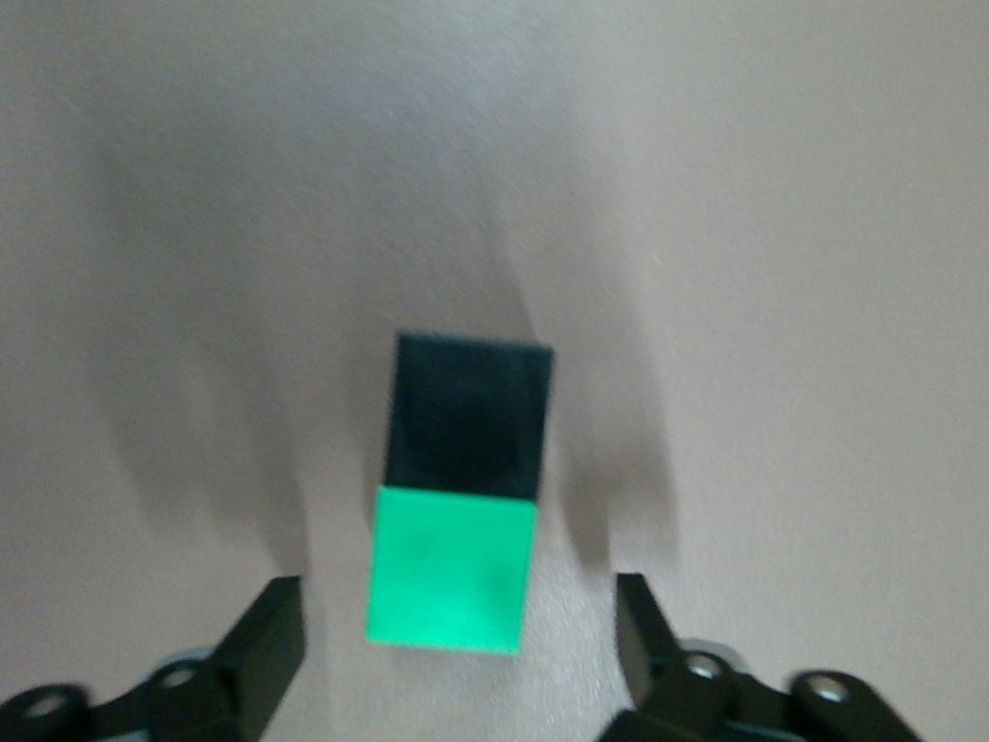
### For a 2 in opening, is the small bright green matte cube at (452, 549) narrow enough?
yep

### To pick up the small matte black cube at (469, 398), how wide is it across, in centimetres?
3.1 cm

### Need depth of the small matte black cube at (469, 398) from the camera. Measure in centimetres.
12.2 cm

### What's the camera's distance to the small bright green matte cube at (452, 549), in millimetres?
121 mm

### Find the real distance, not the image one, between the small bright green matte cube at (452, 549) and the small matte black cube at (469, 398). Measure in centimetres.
3.1 cm

